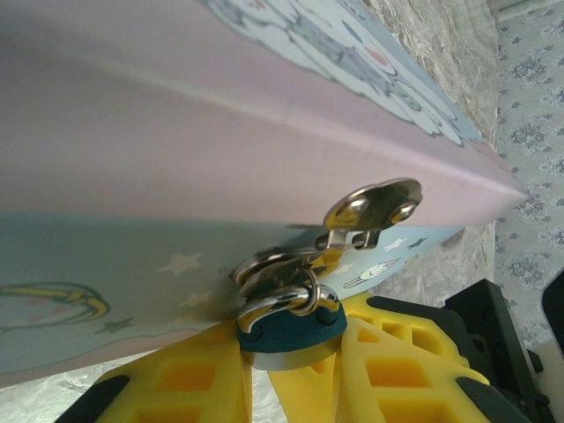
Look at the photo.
Query: From the camera's viewpoint, is the surface at (549, 247) closer in than the surface at (414, 276)?
Result: No.
Query: Can you tell me whether the surface at (200, 339) or the surface at (460, 67) is closer to the camera?
Result: The surface at (200, 339).
Query: I want to know how far the surface at (549, 247) is from the surface at (460, 67). Give it in inches.
Result: ~11.8in.
Query: What's the as-the-crow-flies distance from the surface at (161, 370) to the surface at (200, 339) in inches?
Result: ~0.5in.
Query: How far does the camera sit from the surface at (293, 322) in inches?
Result: ~3.1in.
Query: Give me the direct distance from the surface at (414, 276) to the surface at (159, 351). Give it in inches.
Result: ~12.9in.
Query: Camera-to-surface at (161, 370) range in inches?
Result: ~2.7in.
Query: So how far away from us is the surface at (159, 351) in this picture in inches?
Result: ~2.9in.
